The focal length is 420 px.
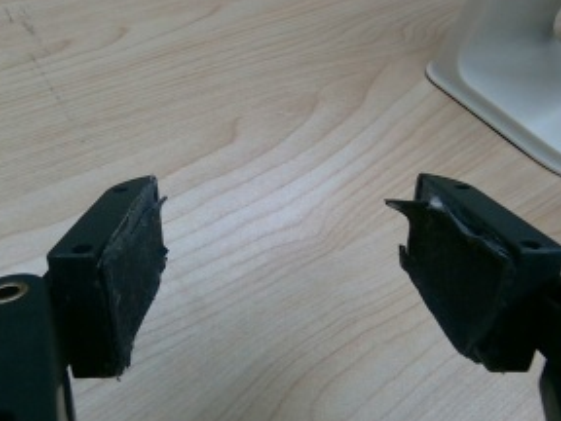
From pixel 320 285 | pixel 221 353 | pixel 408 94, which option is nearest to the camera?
pixel 221 353

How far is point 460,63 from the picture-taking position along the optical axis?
24.5 centimetres

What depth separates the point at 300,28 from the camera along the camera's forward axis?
272mm

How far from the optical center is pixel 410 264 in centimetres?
10.8

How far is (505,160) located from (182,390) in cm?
19.5

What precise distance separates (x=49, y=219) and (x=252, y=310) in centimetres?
8.7

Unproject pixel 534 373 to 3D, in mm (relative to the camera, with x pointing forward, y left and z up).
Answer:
(157, -93, -60)

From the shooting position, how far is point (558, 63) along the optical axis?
27.3 centimetres

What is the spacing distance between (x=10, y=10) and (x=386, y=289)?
0.831 ft

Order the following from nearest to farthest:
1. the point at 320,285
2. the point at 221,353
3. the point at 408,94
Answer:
1. the point at 221,353
2. the point at 320,285
3. the point at 408,94

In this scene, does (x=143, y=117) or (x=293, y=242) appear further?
(x=143, y=117)

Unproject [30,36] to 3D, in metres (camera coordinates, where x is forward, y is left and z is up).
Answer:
(0.224, 0.137, 0.095)

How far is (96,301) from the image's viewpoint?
0.07 metres

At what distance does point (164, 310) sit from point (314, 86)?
15.0 centimetres

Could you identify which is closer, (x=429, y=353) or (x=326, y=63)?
(x=429, y=353)

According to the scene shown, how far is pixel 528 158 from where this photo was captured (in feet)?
0.76

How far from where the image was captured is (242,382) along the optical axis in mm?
138

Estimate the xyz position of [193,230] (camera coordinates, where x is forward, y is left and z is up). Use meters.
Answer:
(0.169, 0.035, -0.008)

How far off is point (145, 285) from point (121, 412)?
0.06 metres

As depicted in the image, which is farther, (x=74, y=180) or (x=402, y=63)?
(x=402, y=63)

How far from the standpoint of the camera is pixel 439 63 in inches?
10.06

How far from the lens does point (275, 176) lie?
0.637ft

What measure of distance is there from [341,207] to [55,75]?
0.519ft
